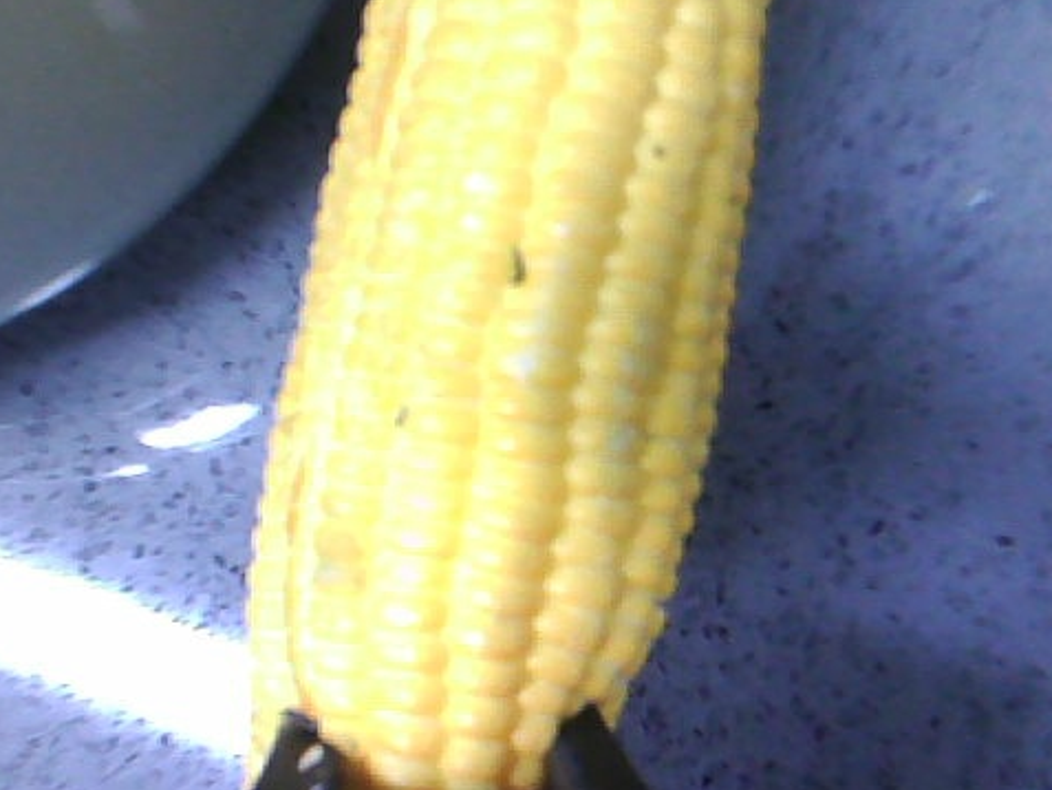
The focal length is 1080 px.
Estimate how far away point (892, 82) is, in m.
0.187
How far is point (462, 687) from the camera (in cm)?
9.8
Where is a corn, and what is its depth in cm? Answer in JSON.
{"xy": [492, 442], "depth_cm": 9.8}
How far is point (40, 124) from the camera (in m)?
0.151
